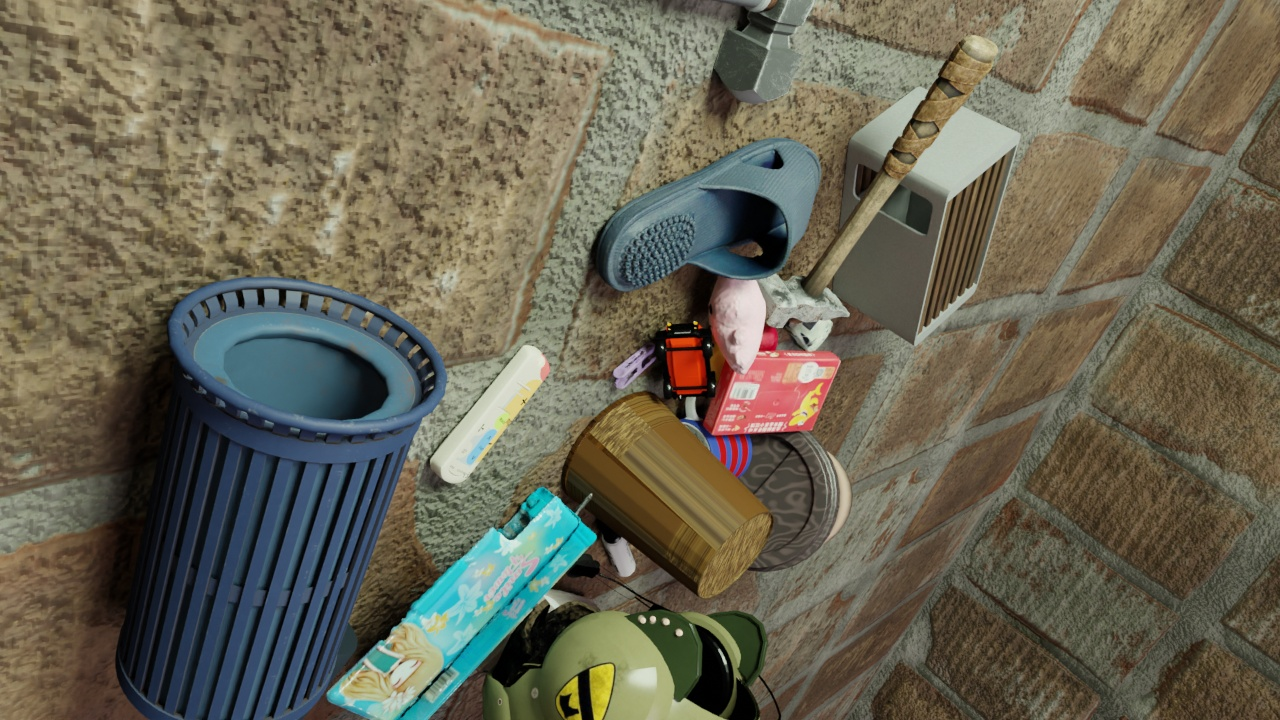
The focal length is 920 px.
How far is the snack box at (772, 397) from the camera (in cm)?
92.8
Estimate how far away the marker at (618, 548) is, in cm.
100.9
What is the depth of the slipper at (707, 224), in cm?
76.1
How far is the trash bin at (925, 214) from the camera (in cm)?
96.8
